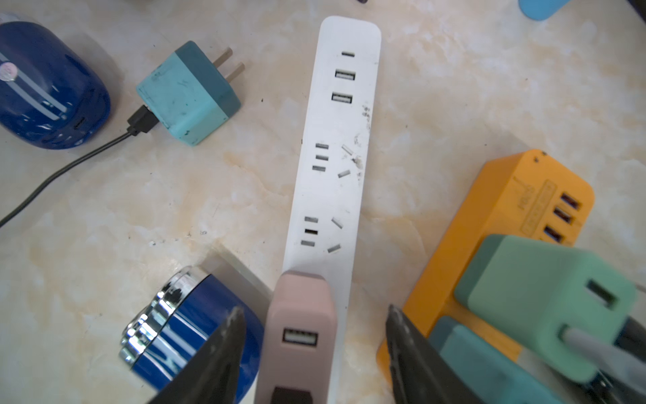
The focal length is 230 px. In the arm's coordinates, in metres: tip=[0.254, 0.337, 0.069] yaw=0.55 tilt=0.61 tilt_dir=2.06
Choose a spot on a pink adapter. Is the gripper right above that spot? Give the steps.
Pink adapter: at (297, 298)
Spot straight below the gripper: (316, 322)
Gap right in the picture ≈ -0.008 m
Gap up in the picture ≈ 0.012 m
Picture right, in the arm's axes = (cos(yaw), sin(yaw)) = (cos(0.55), sin(0.55)) = (0.853, 0.523)
Picture up, in the arm's axes = (-sin(yaw), cos(yaw)) = (-0.523, 0.853)
Move = gap right × picture right + gap up × picture up = -0.008 × (0.853, 0.523) + 0.012 × (-0.523, 0.853) = (-0.013, 0.006) m
Goal = tip + move = (0.254, 0.337) + (-0.013, 0.006) = (0.241, 0.343) m
Length of the move = √((-0.013)² + 0.006²) = 0.014 m
Lined up (within 0.02 m)? 0.014 < 0.02, so yes
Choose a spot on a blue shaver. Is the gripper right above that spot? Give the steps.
Blue shaver: at (195, 307)
Spot straight below the gripper: (316, 322)
Gap right in the picture ≈ -0.062 m
Gap up in the picture ≈ -0.002 m
Picture right, in the arm's axes = (cos(yaw), sin(yaw)) = (cos(0.55), sin(0.55)) = (0.853, 0.523)
Picture up, in the arm's axes = (-sin(yaw), cos(yaw)) = (-0.523, 0.853)
Move = gap right × picture right + gap up × picture up = -0.062 × (0.853, 0.523) + (-0.002) × (-0.523, 0.853) = (-0.052, -0.034) m
Goal = tip + move = (0.254, 0.337) + (-0.052, -0.034) = (0.202, 0.303) m
Length of the move = √((-0.052)² + (-0.034)²) = 0.062 m
Lined up (within 0.02 m)? 0.062 ≥ 0.02, so no
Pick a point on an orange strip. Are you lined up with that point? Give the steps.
Orange strip: at (489, 216)
Spot straight below the gripper: (316, 322)
Gap right in the picture ≈ 0.101 m
Gap up in the picture ≈ 0.045 m
Picture right, in the arm's axes = (cos(yaw), sin(yaw)) = (cos(0.55), sin(0.55)) = (0.853, 0.523)
Picture up, in the arm's axes = (-sin(yaw), cos(yaw)) = (-0.523, 0.853)
Move = gap right × picture right + gap up × picture up = 0.101 × (0.853, 0.523) + 0.045 × (-0.523, 0.853) = (0.063, 0.091) m
Goal = tip + move = (0.254, 0.337) + (0.063, 0.091) = (0.317, 0.428) m
Length of the move = √(0.063² + 0.091²) = 0.111 m
Lined up (within 0.02 m)? 0.111 ≥ 0.02, so no
